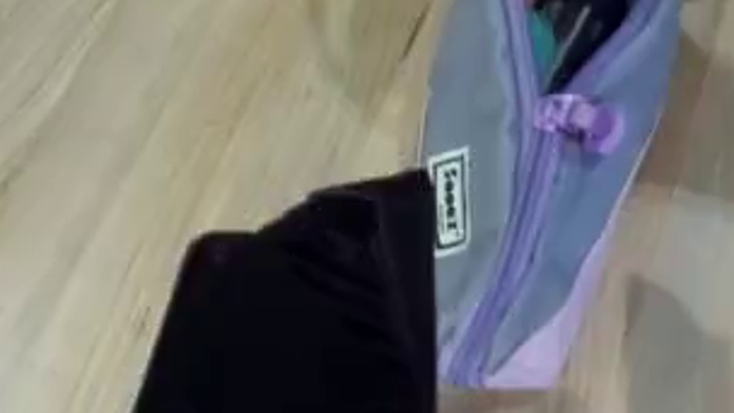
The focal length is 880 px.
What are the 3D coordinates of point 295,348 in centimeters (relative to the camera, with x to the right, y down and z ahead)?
(-0.9, 1.8, 11.7)

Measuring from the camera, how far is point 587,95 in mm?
302

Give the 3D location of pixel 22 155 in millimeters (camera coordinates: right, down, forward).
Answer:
(-152, -23, 401)

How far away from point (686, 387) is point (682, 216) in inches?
2.89

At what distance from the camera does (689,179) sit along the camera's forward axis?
38.7cm

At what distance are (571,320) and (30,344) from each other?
22.0cm

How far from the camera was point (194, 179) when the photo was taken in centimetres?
39.5

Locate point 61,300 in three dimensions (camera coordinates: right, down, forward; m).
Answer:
(-0.126, 0.038, 0.382)

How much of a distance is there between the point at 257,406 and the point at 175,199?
29.3 cm

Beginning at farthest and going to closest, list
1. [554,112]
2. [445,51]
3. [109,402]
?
[109,402] → [445,51] → [554,112]

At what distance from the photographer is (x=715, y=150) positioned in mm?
391

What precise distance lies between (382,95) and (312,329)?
29.3cm

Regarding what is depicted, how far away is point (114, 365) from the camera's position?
373 mm

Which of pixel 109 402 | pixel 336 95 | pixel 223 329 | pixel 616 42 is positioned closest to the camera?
pixel 223 329

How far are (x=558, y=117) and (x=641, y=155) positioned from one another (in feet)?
0.30

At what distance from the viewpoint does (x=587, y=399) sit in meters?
0.36

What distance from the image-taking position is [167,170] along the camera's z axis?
39.7 centimetres

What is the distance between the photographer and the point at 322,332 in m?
0.12

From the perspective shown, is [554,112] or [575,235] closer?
[554,112]

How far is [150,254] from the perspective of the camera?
38.6cm

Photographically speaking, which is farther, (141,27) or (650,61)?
(141,27)

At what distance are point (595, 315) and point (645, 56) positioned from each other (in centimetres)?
11.5

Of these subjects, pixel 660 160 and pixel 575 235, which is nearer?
pixel 575 235
